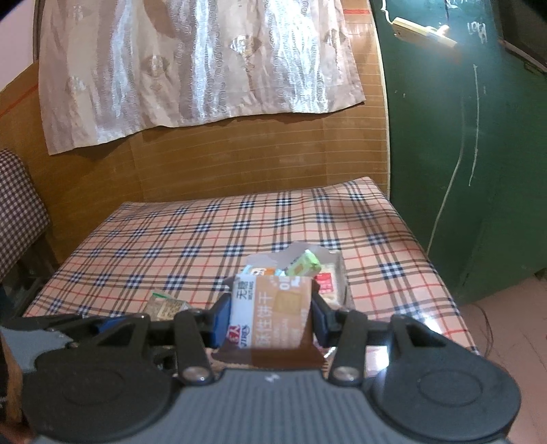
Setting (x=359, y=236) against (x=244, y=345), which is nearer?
(x=244, y=345)

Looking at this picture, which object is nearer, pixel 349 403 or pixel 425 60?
pixel 349 403

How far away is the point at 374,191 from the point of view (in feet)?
2.205

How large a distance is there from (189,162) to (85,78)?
0.553 metres

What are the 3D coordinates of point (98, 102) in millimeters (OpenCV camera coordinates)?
(-629, -495, 666)

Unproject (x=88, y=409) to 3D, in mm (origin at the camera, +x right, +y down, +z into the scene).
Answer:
(-40, 36, 34)

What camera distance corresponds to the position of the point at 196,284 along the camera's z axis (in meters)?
0.446

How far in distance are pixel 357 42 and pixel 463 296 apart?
94.6cm

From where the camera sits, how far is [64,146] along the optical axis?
0.732 m

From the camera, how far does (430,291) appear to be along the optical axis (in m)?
0.348

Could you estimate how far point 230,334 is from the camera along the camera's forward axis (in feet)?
0.365

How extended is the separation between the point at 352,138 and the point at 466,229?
53.8 centimetres

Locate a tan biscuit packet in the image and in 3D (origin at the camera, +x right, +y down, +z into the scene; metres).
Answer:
(273, 310), at (0.001, 0.032, 0.114)

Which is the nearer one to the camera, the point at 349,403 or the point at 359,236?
the point at 349,403

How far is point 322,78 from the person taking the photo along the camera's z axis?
766 mm

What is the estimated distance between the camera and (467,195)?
495 millimetres

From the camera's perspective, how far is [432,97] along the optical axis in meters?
0.530

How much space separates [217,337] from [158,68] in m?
0.948
